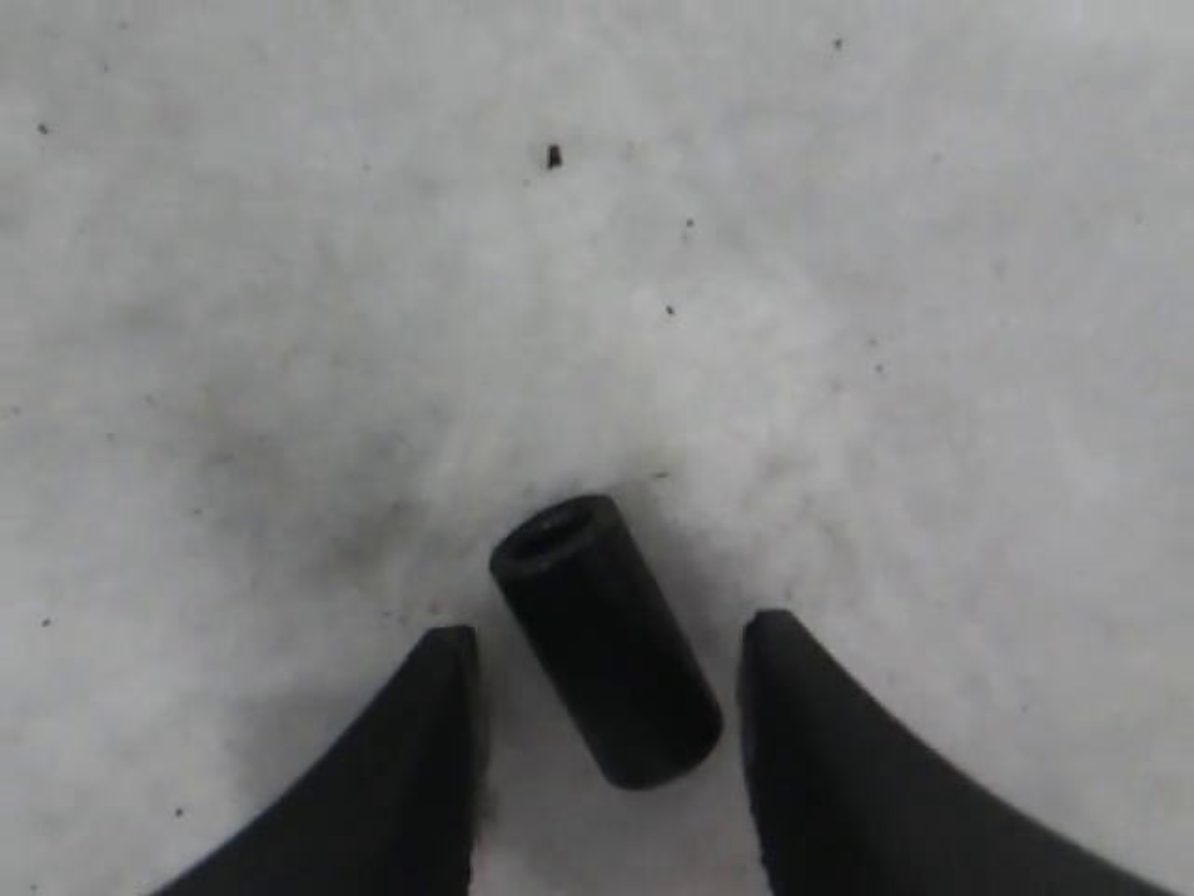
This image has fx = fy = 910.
Find the true width of the black sleeve.

1.8 centimeters

What distance separates the black sleeve from the camera?

11.2 centimeters

real length of the black sleeve?

3.9 centimeters

